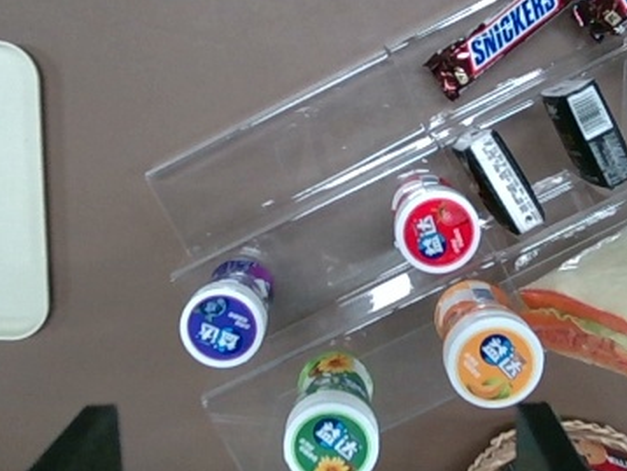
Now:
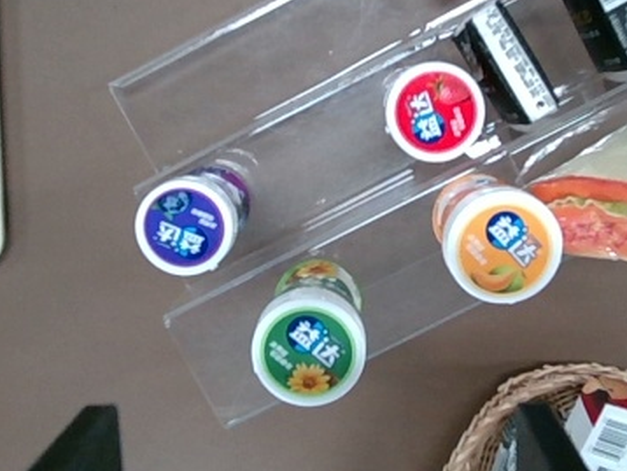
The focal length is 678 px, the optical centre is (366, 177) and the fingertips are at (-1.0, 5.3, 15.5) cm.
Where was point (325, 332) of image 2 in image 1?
[346, 431]
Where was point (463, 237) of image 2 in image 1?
[461, 354]
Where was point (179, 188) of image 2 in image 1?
[218, 294]
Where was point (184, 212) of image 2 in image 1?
[222, 315]
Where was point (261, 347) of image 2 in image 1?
[292, 443]
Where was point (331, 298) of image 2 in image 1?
[350, 401]
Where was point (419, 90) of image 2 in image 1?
[424, 214]
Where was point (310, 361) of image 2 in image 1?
[333, 455]
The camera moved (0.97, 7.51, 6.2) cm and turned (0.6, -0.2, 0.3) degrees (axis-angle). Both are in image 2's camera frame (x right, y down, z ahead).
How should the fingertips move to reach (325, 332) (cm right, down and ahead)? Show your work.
Same point in image 1: (346, 431)
Lens distortion: small
Corrected for the turn = (346, 431) rotated by (-0.6, 0.2, -0.3) degrees = (350, 439)
Disparity in y = 439 - 332 = 107 px
Pixels from centre = 439 - 177 = 262 px
Depth = (focal length * move down - pixels from centre * move ahead) / disparity = (678 * 7.51 - 262 * 6.2) / 107 = (5091.78 - 1624.4) / 107 = 3467.38 / 107 = 32.4 cm
Right of the camera = (x - centre x) * depth / focal length = (325 - 366) * 32.4 / 678 = -2.0 cm
Down from the camera = (y - centre y) * depth / focal length = (332 - 177) * 32.4 / 678 = 7.4 cm
Offset = (right, down, depth) - fingertips = (-2.0, 7.4, 32.4) - (-1.0, 5.3, 15.5) = (-1.0, 2.1, 16.9) cm
Is that point where the fingertips would close? no
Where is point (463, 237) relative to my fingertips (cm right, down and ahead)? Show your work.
Same point in image 1: (461, 354)
Lens distortion: small
Corrected for the turn = (461, 354) rotated by (-0.6, 0.2, -0.3) degrees = (465, 361)
Disparity in y = 361 - 237 = 124 px
Pixels from centre = 361 - 177 = 184 px
Depth = (focal length * move down - pixels from centre * move ahead) / disparity = (678 * 7.51 - 184 * 6.2) / 124 = (5091.78 - 1140.8) / 124 = 3950.98 / 124 = 31.9 cm
Right of the camera = (x - centre x) * depth / focal length = (463 - 366) * 31.9 / 678 = 4.6 cm
Down from the camera = (y - centre y) * depth / focal length = (237 - 177) * 31.9 / 678 = 2.8 cm
Offset = (right, down, depth) - fingertips = (4.6, 2.8, 31.9) - (-1.0, 5.3, 15.5) = (5.6, -2.5, 16.4) cm
Is that point where the fingertips would close? no
